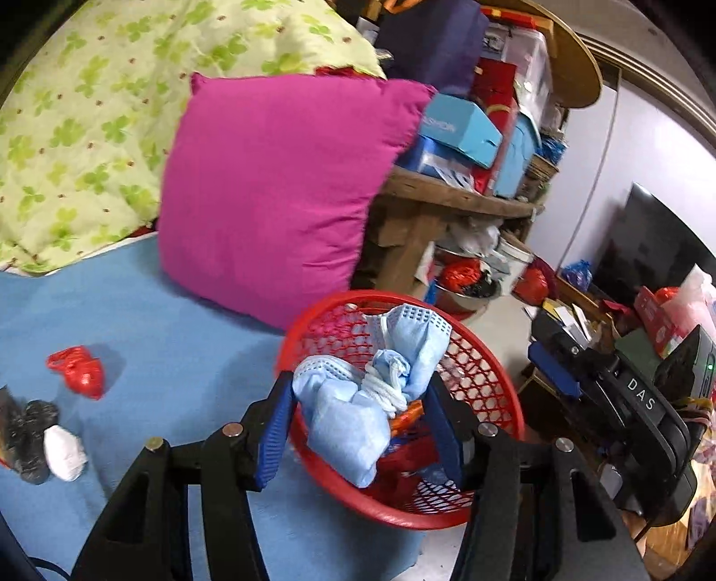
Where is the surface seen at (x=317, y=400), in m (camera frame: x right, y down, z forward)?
(-0.016, 0.036, 0.103)

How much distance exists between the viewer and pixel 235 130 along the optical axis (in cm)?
26.2

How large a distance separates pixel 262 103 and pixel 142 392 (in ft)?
1.25

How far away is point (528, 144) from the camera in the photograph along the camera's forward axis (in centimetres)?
74.7

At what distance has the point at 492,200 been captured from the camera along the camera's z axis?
2.260ft

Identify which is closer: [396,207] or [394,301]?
[394,301]

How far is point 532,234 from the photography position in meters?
1.80

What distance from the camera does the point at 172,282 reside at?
41.5 cm

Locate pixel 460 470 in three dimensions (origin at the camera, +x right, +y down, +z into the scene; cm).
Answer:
(3.0, 4.8, 6.6)

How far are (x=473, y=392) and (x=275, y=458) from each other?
28.4 cm

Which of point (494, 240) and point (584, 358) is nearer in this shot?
point (584, 358)

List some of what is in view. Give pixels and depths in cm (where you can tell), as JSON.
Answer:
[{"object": "red mesh basket", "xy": [501, 393]}, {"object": "black wad", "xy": [27, 438]}, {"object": "wooden shelf", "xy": [452, 196], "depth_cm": 50.1}, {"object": "magenta pillow", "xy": [278, 187], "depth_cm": 27.2}, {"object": "red crumpled wrapper", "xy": [78, 371]}, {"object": "knotted blue face mask", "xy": [358, 402], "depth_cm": 10.1}]

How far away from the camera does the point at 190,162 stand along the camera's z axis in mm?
284

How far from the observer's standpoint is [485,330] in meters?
1.32

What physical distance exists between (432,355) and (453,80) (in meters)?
0.70

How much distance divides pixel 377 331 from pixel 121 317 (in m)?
0.42

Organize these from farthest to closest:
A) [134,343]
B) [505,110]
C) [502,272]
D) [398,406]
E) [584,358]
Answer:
[502,272]
[505,110]
[134,343]
[584,358]
[398,406]

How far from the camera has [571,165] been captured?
4.620 feet
